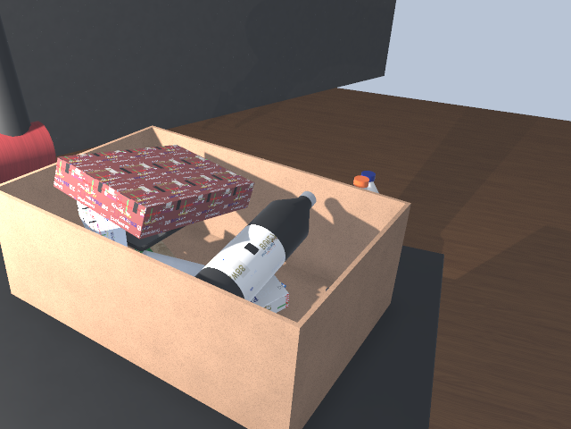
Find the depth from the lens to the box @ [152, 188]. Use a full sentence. In this image, the depth of the box @ [152, 188] is roughly 85.1 centimeters.
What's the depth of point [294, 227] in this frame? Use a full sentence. From the viewpoint of this photo, point [294, 227] is 90.2 centimeters away.
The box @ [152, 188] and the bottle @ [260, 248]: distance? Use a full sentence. The distance of the box @ [152, 188] from the bottle @ [260, 248] is about 19.6 centimeters.
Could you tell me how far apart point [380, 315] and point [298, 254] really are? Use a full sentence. A straight line from point [380, 315] to point [298, 254] would be 21.2 centimeters long.
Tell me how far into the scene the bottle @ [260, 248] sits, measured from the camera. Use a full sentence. The camera sees the bottle @ [260, 248] at a depth of 84.5 centimeters.
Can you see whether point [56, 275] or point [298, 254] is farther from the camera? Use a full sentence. In terms of distance to the camera, between point [56, 275] and point [298, 254] the larger belongs to point [298, 254].
